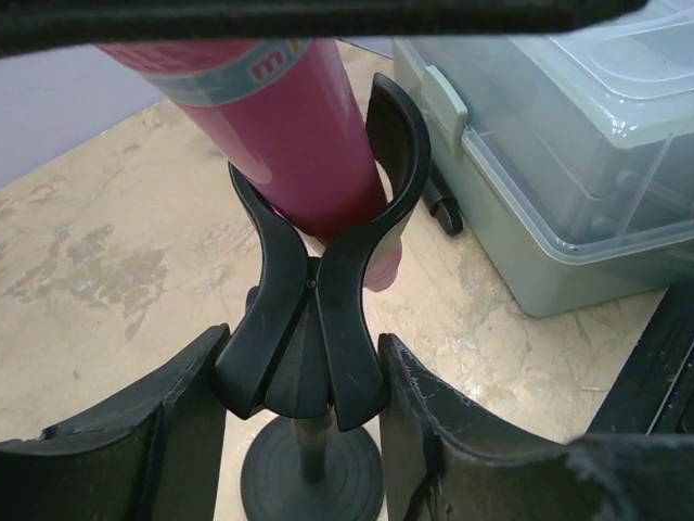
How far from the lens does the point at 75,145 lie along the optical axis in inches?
25.54

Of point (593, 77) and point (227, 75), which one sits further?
point (593, 77)

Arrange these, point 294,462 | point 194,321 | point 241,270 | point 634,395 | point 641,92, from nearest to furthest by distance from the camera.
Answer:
point 641,92 → point 294,462 → point 634,395 → point 194,321 → point 241,270

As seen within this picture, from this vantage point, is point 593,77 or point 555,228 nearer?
point 593,77

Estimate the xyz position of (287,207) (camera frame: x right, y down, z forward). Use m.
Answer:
(-0.016, -0.014, 0.127)

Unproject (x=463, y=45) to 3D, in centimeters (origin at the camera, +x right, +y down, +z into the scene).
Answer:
(11.0, -20.4, 44.6)

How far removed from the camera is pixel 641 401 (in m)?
0.397

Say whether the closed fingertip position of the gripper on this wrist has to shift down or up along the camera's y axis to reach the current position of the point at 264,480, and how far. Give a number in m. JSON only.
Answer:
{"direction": "down", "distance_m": 0.143}

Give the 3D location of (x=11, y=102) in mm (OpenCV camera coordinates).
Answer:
(-420, -197, 564)

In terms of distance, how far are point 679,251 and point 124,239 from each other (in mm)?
554

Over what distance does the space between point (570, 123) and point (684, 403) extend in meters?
0.255

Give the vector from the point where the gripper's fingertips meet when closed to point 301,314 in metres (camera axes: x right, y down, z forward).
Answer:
(0.001, -0.011, -0.025)

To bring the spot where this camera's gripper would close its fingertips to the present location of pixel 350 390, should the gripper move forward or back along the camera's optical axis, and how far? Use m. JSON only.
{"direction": "back", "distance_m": 0.036}

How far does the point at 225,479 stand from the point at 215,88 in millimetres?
359

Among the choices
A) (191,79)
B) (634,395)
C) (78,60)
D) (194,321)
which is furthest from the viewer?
(78,60)

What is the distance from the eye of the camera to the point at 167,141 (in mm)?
648

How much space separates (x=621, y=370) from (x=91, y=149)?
0.690 meters

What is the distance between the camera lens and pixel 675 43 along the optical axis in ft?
1.115

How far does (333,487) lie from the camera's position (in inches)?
13.74

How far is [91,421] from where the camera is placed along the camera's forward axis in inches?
2.98

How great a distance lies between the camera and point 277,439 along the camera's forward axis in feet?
1.233

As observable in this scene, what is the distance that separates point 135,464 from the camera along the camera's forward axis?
0.212 ft

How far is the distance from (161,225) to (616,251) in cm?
46.4

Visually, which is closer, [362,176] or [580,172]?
[362,176]

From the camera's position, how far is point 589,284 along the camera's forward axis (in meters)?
0.406

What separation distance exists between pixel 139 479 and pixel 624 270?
43.1cm

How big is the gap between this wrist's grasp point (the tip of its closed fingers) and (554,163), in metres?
0.278
